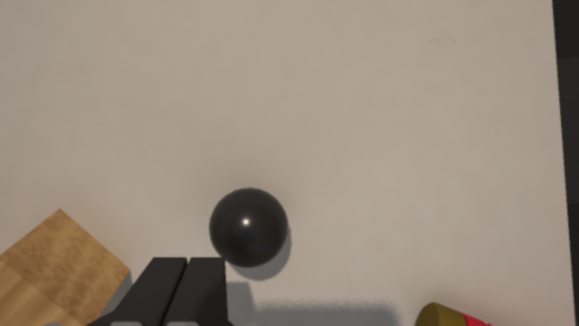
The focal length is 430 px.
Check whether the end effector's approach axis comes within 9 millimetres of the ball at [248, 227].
no
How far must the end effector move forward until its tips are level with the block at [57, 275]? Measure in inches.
around 0.5 inches
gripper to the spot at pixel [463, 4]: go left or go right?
right
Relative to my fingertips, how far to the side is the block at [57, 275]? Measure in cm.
4.5 centimetres left
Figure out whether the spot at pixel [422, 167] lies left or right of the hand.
right
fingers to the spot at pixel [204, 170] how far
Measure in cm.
around 4.3 centimetres
